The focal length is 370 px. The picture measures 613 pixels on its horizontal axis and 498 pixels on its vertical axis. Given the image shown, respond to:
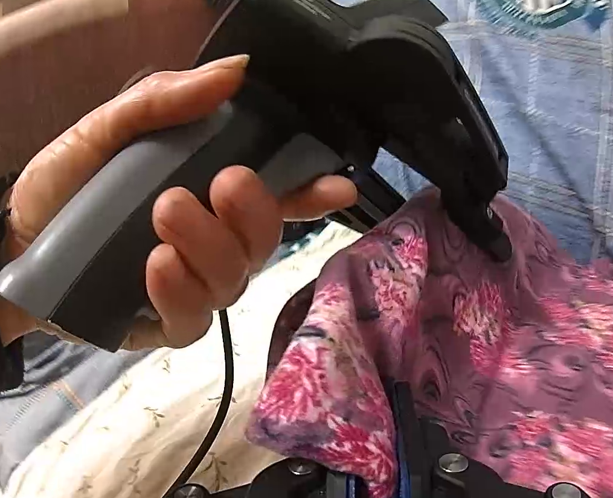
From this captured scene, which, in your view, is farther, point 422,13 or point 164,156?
point 422,13

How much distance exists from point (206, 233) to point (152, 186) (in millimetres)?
22

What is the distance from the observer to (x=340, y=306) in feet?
0.383

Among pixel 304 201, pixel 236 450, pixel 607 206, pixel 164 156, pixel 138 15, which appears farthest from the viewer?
pixel 138 15

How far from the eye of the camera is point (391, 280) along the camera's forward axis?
0.136 metres

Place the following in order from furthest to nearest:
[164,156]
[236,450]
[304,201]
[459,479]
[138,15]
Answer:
[138,15] → [236,450] → [304,201] → [164,156] → [459,479]

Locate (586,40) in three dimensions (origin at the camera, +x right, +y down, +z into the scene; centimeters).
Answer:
(24.3, -20.7, 23.1)

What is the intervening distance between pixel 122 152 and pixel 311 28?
7.1 cm

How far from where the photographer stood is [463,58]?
1.060 ft

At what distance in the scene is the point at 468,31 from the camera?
1.031 ft

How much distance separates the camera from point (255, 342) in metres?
0.257

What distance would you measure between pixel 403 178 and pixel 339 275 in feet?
0.938

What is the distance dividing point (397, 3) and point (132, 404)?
283 millimetres

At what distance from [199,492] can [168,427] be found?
153mm

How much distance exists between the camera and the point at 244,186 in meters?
0.106

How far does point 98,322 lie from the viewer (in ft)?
0.299

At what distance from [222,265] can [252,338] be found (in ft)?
0.550

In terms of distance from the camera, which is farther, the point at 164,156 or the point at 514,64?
the point at 514,64

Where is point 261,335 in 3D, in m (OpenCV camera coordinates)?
(-0.033, 0.062, 0.264)

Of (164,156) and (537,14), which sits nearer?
(164,156)

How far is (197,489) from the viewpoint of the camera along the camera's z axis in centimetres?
6.9

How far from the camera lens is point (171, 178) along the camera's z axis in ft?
0.343

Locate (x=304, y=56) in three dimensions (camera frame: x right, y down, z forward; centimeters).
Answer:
(-0.3, -6.4, 11.2)
